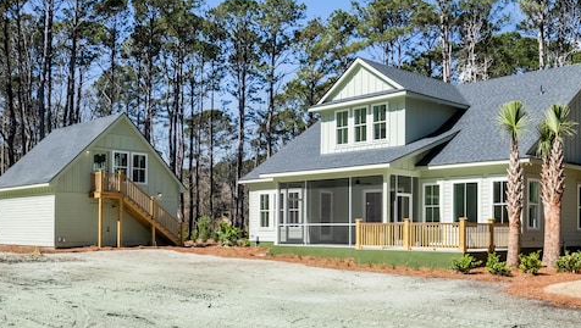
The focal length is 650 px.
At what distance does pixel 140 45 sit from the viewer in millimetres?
47743

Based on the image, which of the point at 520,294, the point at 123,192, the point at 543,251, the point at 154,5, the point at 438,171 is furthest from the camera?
the point at 154,5

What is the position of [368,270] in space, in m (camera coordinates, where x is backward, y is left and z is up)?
(-18.46, -2.22, -3.04)

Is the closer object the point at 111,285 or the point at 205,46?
the point at 111,285

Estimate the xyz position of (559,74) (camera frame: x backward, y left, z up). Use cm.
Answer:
(-2338, -987, 327)

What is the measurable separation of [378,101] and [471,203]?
5.54 metres

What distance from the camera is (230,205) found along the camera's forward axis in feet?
230

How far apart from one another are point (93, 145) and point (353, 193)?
12.8 m

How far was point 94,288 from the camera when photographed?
13903 mm

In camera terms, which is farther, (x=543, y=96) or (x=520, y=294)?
(x=543, y=96)

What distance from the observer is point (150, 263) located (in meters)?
21.1

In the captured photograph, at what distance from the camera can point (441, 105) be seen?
80.9ft

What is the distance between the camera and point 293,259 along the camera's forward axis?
73.2ft

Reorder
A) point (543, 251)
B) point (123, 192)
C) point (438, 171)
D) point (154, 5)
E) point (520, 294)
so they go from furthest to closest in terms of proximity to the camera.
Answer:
point (154, 5)
point (123, 192)
point (438, 171)
point (543, 251)
point (520, 294)

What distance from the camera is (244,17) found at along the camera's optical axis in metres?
46.4

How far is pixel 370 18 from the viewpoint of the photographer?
139 feet

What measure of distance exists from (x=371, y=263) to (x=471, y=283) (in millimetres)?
5273

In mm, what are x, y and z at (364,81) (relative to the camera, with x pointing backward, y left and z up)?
(-24990, -2855, 3204)

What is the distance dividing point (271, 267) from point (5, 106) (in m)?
42.8

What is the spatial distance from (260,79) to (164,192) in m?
17.7

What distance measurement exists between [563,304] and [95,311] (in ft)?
26.3

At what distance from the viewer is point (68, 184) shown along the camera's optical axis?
29.5m
